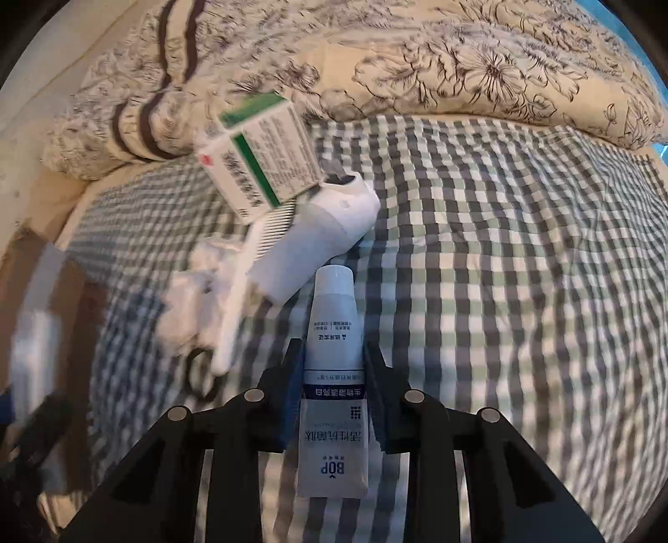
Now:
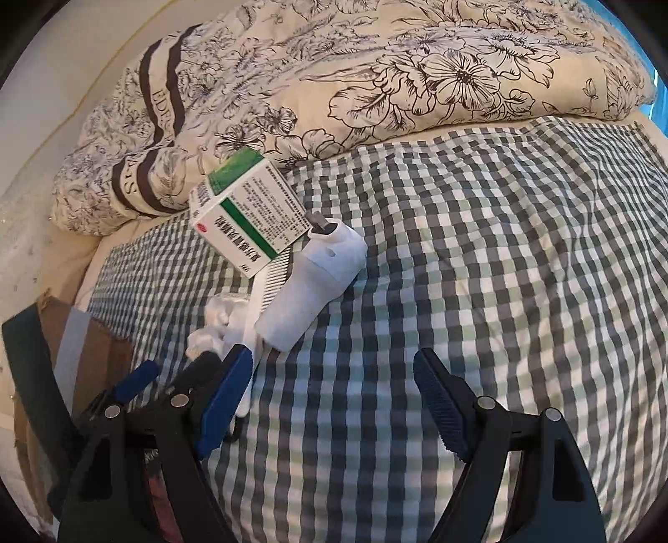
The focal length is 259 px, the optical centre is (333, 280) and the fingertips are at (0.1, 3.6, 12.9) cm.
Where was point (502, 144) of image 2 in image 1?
[520, 141]
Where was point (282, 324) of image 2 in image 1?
[279, 273]
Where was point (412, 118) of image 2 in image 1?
[436, 98]
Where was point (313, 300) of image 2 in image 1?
[317, 252]
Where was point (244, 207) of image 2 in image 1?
[255, 145]
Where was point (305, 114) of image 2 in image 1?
[329, 73]
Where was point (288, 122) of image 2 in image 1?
[309, 79]
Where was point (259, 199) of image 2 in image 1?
[273, 140]
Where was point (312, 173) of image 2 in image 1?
[326, 132]
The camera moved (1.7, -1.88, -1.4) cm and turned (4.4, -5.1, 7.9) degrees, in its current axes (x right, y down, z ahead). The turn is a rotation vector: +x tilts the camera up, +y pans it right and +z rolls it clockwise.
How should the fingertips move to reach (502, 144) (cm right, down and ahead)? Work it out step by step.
Match in image 1: (520, 141)
Lens distortion: too large to triangulate
Estimated depth ≈ 19.4 cm
Right of the camera ≈ 17.2 cm
Down from the camera ≈ -13.9 cm
Offset = (right, down, depth) - fingertips = (17.2, -13.9, 19.4) - (0.1, 3.6, 12.9) = (17.1, -17.5, 6.5) cm
Would closing now pinch that exact spot? no
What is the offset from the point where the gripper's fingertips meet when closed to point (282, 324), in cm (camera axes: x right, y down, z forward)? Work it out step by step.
Match in image 1: (279, 273)
Lens distortion: small
Without the rotation = (279, 273) rotated by (-4.4, 5.1, -7.9) degrees = (303, 299)
Parallax in y = 299 - 324 = -25 px
Pixels from centre = 299 - 280 = 19 px
Depth = (focal length * move down - pixels from centre * move ahead) / parallax = (259 * (-1.88) - 19 * (-1.4)) / (-25) = (-486.92 - (-26.6)) / (-25) = -460.32 / (-25) = 18.4 cm
Right of the camera = (x - centre x) * depth / focal length = (282 - 333) * 18.4 / 259 = -3.6 cm
Down from the camera = (y - centre y) * depth / focal length = (324 - 280) * 18.4 / 259 = 3.1 cm
Offset = (right, down, depth) - fingertips = (-3.6, 3.1, 18.4) - (0.1, 3.6, 12.9) = (-3.7, -0.5, 5.5) cm
Would closing now pinch that exact spot? no
